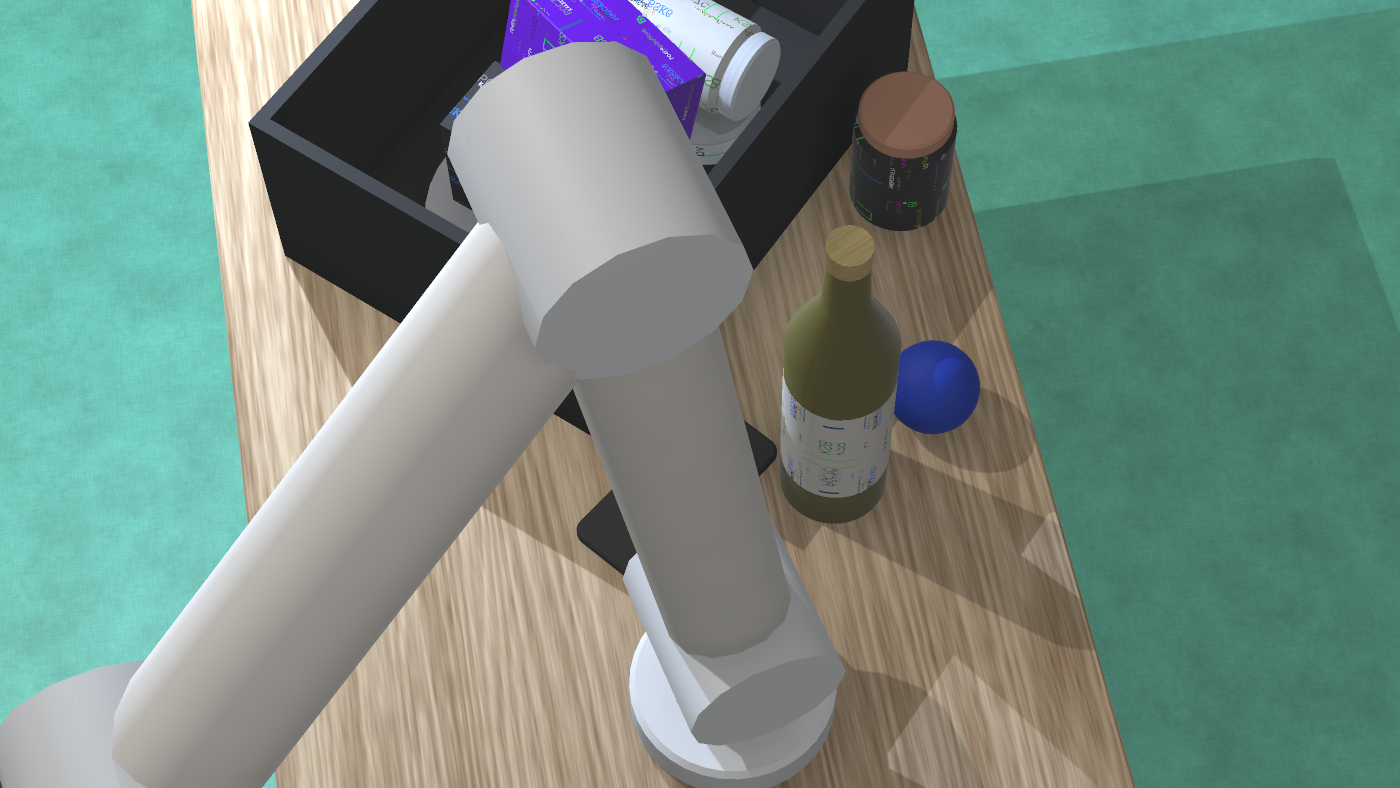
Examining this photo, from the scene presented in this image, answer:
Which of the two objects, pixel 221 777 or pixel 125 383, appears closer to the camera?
pixel 221 777

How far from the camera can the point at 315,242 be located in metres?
1.883

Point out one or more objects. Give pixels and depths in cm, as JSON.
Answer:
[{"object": "jar", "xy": [902, 151], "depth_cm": 185.1}]

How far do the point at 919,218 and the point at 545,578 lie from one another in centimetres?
39.4

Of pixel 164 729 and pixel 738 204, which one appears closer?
pixel 164 729

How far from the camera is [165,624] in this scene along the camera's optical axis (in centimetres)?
258.7

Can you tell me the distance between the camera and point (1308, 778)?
2494mm

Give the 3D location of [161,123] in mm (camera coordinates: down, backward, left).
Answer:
(-302, -2889, 601)

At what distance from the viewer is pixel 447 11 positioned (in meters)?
1.944

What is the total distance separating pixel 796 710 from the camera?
1657mm

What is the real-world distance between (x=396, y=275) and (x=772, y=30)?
1.274 ft

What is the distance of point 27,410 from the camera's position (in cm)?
271.0

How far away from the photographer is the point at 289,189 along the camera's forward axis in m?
1.836

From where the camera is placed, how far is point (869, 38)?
1.888 metres

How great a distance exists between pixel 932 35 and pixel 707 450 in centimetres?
167.2

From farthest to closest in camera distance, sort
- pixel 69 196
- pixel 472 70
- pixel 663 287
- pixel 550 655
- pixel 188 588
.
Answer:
pixel 69 196 > pixel 188 588 > pixel 472 70 > pixel 550 655 > pixel 663 287

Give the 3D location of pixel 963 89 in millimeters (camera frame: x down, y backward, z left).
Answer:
(-341, -2901, -295)

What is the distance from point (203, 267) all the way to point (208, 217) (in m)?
0.065
